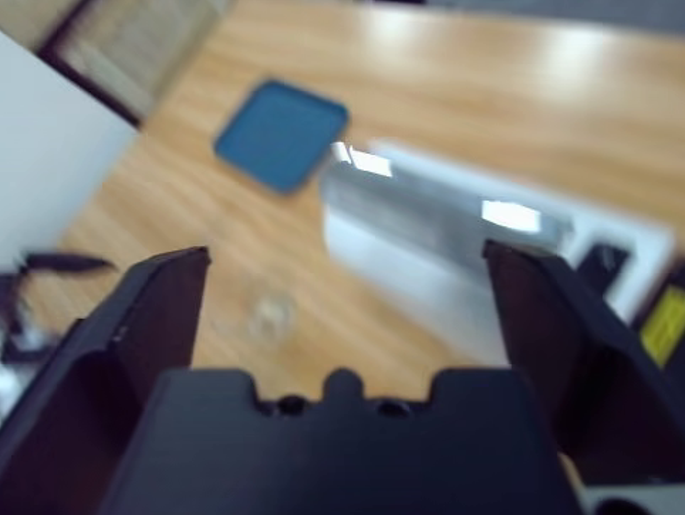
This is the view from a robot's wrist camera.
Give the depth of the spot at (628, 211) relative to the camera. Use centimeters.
It's roughly 41.1 centimeters from the lens.
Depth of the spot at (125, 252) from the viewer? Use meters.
0.745 meters, roughly.
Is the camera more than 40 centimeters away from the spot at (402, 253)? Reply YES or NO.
NO
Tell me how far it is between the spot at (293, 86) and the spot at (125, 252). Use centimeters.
Looks like 41.0 centimeters.
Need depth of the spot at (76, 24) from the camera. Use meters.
Roughly 0.858 meters from the viewpoint.
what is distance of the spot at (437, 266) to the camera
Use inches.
About 9.7 inches.
